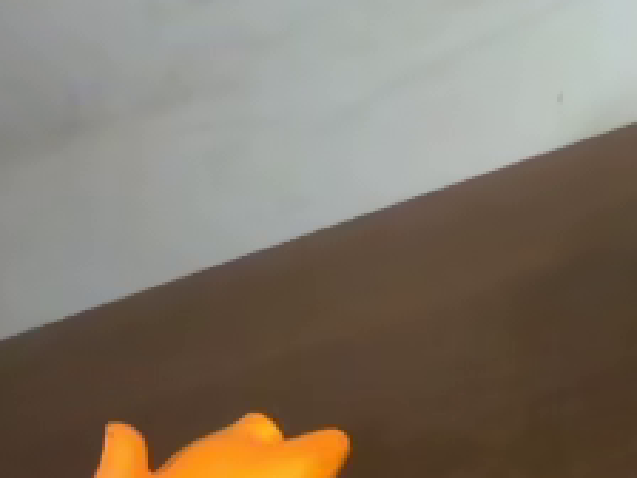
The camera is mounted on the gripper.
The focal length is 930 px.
For this image, determine the depth of the point at (501, 29).
roughly 23.3in

For this image, determine the depth of the point at (263, 359).
roughly 20.3in

For this image, determine the depth of the point at (345, 49).
roughly 23.5in

For this image, determine the depth of the point at (191, 342).
roughly 22.2in

